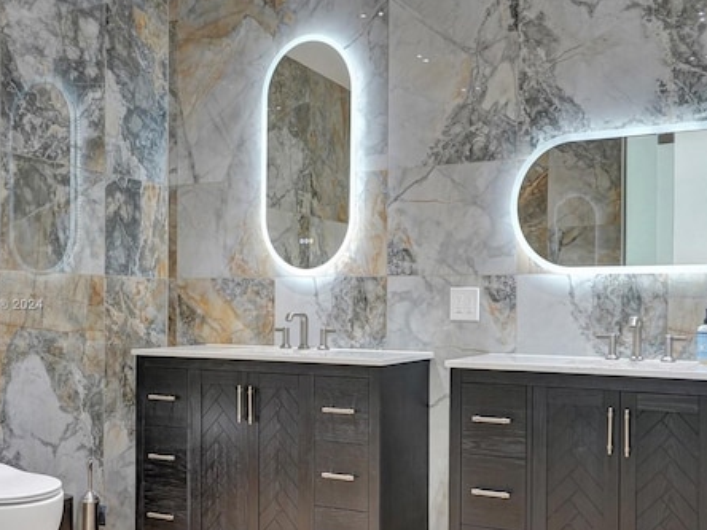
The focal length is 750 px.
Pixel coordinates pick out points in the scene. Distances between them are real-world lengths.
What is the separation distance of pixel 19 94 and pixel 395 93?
1603 mm

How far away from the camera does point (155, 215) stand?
3878mm

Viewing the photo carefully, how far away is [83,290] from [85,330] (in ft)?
0.60

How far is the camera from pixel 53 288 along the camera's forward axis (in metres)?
3.29

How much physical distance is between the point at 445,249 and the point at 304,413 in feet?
3.10

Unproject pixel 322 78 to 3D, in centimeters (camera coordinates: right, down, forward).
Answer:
(-15, -87, 359)

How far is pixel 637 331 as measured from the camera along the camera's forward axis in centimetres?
281

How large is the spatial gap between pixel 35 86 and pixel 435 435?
2280 mm

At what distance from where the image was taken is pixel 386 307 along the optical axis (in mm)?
3384

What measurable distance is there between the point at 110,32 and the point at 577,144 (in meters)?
2.23

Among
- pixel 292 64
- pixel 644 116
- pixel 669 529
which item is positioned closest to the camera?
pixel 669 529

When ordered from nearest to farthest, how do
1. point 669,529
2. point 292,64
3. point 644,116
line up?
point 669,529 < point 644,116 < point 292,64

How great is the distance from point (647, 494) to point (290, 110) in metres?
2.31

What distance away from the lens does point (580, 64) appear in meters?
3.08

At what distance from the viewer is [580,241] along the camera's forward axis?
9.92ft

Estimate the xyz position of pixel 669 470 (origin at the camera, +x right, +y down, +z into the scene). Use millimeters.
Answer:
(1006, 654, 2373)

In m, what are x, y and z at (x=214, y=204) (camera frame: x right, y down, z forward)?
(-0.71, -0.31, 3.84)

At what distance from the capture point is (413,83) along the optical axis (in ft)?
11.1

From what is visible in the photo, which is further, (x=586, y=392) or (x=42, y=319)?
(x=42, y=319)

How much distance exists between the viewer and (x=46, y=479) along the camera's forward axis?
2697 millimetres

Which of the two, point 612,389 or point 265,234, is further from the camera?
point 265,234

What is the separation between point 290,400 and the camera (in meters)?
2.98

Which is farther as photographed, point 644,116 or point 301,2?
point 301,2
